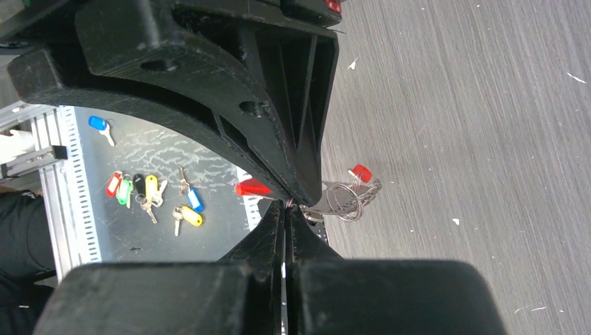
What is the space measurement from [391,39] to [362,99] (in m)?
0.099

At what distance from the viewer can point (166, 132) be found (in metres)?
0.558

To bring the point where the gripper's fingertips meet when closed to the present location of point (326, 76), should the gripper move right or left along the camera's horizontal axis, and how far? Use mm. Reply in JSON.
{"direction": "right", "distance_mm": 19}

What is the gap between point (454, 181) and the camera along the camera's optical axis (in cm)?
43.4

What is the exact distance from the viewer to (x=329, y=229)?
48.3cm

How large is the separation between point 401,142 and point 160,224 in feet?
1.475

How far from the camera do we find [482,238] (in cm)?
42.5

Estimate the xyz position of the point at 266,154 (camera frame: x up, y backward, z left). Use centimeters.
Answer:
(0.6, -11.5, 1.0)

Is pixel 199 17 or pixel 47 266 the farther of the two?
pixel 47 266

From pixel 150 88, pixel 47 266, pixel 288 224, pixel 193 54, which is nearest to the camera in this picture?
pixel 193 54

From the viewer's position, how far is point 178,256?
1.822 feet

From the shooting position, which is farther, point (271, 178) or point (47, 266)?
point (47, 266)

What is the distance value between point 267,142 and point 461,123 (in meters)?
0.414

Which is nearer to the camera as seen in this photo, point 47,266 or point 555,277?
point 555,277

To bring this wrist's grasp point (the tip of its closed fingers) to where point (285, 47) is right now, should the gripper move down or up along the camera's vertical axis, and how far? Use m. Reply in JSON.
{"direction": "up", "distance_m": 0.066}

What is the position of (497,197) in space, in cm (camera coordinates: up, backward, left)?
(-3.6, -41.9, -28.8)

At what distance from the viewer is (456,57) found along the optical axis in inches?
16.96

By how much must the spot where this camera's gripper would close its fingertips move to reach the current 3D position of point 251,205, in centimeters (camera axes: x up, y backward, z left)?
(-4.0, -36.7, 6.5)

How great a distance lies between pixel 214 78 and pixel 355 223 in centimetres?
42.9

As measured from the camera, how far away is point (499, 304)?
0.420 meters

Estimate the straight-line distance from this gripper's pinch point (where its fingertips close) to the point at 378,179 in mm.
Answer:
340

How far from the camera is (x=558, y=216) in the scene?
15.75 inches

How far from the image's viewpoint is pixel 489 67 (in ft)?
1.377

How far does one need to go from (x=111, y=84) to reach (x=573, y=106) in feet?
1.738

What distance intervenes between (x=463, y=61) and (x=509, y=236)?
0.255 m

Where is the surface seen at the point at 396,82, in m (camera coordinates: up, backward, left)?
(0.135, -0.454, -0.159)

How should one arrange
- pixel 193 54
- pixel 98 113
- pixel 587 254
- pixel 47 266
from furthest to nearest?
1. pixel 47 266
2. pixel 98 113
3. pixel 587 254
4. pixel 193 54
